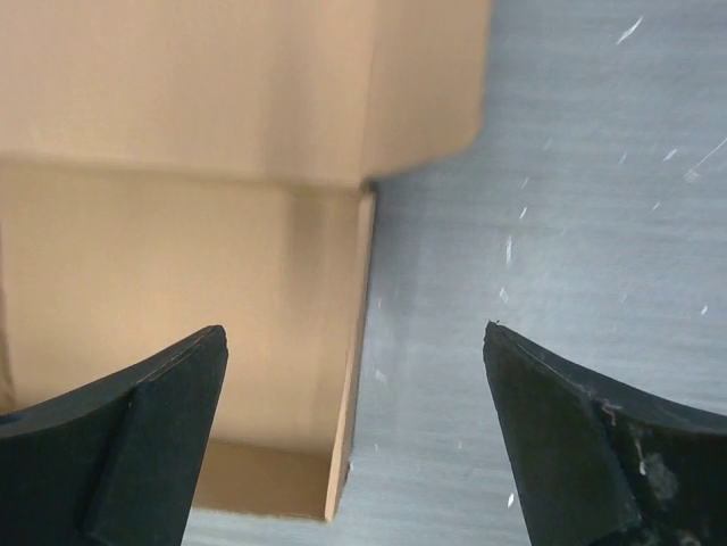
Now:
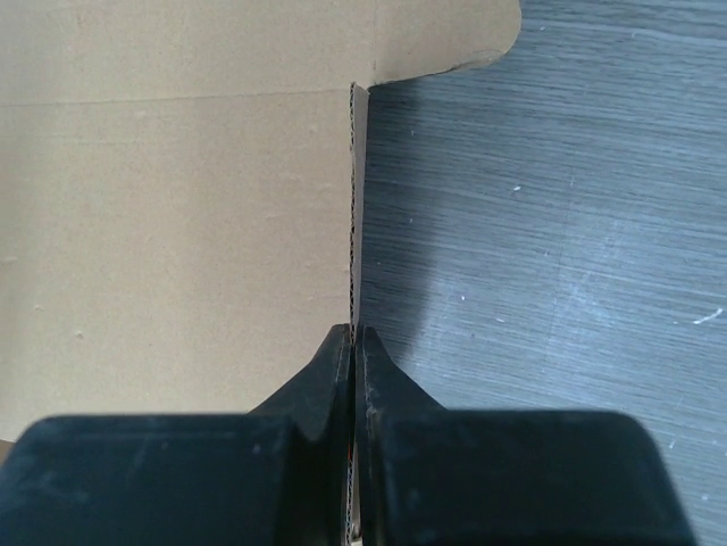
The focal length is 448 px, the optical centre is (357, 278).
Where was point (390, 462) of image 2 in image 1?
on the gripper
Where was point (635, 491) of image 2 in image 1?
on the gripper
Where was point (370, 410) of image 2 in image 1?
on the gripper
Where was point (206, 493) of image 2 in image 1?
on the gripper
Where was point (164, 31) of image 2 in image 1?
out of view
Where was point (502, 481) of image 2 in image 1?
on the gripper
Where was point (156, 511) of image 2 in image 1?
on the gripper
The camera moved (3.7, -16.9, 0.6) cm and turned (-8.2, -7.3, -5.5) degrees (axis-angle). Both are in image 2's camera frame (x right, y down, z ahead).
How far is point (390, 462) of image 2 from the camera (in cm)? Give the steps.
Same point in image 1: it moves with the camera, so can't triangulate
Estimated depth ≈ 3.3 cm
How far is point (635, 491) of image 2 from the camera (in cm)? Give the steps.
Same point in image 1: it moves with the camera, so can't triangulate
Estimated depth ≈ 3.0 cm
